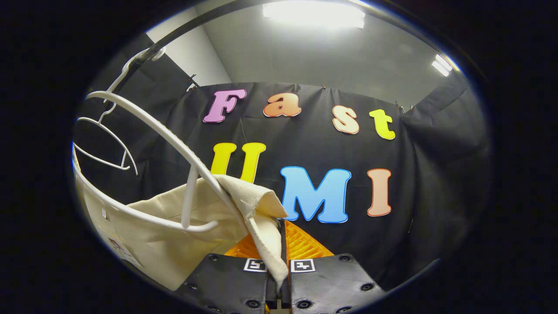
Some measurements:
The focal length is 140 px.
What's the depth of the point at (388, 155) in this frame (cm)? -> 62.5
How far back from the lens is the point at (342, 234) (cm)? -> 48.9
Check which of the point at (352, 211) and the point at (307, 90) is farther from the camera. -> point at (307, 90)
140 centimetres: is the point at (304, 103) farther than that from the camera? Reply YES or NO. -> NO
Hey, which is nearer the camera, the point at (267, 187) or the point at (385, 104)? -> point at (267, 187)
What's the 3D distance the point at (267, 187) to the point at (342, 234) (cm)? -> 42.3
